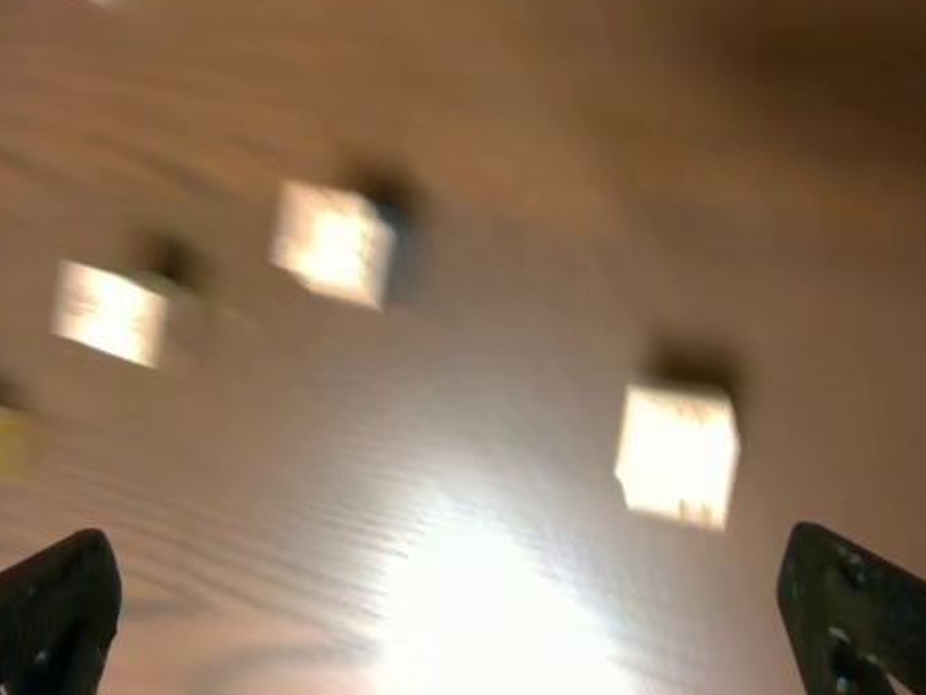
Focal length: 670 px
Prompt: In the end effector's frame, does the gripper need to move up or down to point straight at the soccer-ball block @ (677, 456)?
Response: down

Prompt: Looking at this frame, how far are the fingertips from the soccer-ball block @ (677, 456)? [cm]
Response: 12.9 cm

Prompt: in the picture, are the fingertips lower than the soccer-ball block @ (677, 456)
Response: yes

